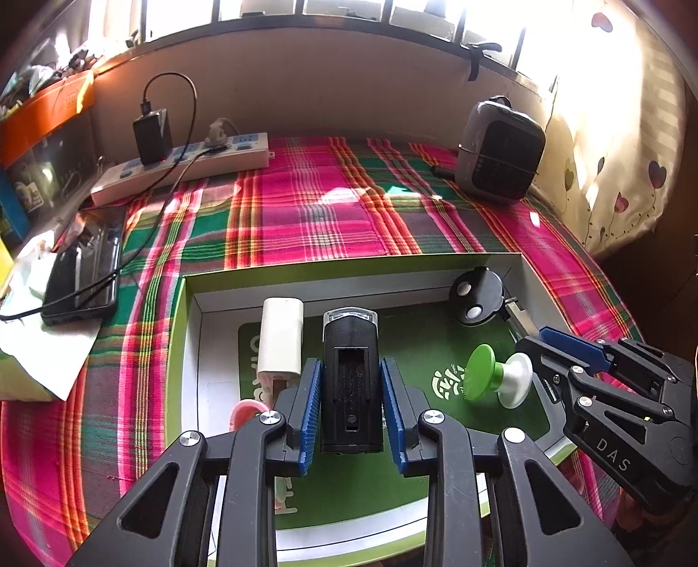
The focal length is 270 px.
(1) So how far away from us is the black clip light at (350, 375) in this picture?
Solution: I'd say 4.3 in.
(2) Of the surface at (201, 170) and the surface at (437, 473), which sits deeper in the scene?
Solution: Looks like the surface at (201, 170).
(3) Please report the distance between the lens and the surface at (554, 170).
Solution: The camera is 16.6 in from the surface at (554, 170).
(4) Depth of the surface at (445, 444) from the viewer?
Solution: Around 2.6 in.
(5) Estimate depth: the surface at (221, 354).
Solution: I'd estimate 5.5 in.
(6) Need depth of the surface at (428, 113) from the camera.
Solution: Looks like 15.5 in.
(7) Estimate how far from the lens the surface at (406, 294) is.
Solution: 7.0 in.
